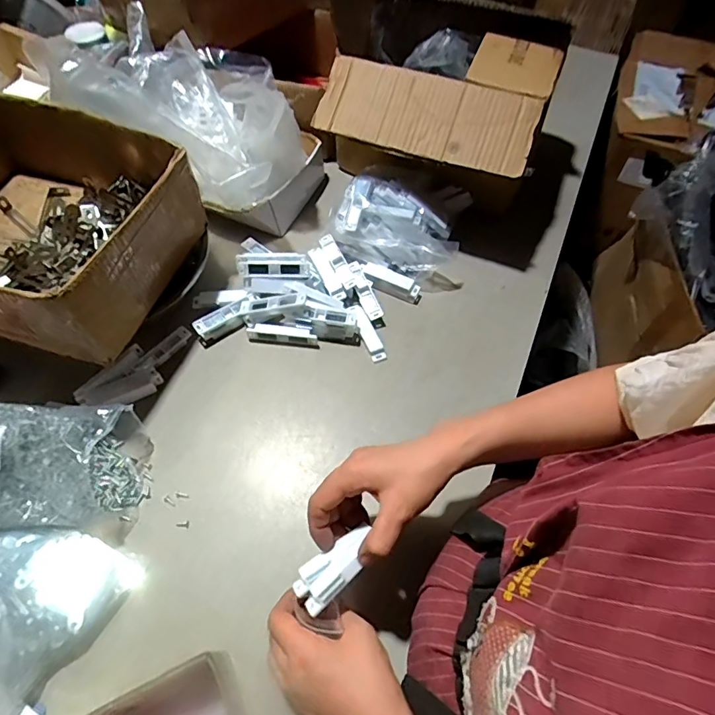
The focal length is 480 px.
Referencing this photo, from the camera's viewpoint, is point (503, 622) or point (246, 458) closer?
point (503, 622)

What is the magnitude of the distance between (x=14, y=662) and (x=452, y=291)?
24.87 inches

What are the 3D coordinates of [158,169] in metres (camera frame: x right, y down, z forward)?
(-0.244, -0.231, 0.586)

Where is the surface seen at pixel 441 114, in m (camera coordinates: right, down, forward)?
(0.106, -0.308, 0.606)

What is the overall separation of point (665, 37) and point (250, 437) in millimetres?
1434

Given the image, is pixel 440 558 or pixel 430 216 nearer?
pixel 440 558

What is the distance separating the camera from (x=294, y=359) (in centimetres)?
62.9

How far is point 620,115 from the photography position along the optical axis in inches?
41.10

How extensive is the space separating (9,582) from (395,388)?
450 millimetres

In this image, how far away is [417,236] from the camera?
674mm

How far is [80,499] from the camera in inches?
20.13

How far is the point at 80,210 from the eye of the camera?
0.57m

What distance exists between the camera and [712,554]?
20.5cm

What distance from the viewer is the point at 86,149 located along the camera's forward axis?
61.2 cm

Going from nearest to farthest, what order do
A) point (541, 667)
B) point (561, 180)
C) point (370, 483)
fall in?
point (541, 667)
point (370, 483)
point (561, 180)

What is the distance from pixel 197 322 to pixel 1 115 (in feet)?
1.14

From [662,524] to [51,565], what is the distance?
20.28 inches

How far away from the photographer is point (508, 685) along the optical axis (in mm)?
260

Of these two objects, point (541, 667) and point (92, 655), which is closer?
point (541, 667)

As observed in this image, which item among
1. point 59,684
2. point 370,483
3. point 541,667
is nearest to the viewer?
point 541,667

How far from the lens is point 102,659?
0.45 meters

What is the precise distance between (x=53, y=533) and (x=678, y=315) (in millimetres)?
890

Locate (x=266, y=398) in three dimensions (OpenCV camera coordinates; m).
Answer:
(-0.115, 0.051, 0.603)
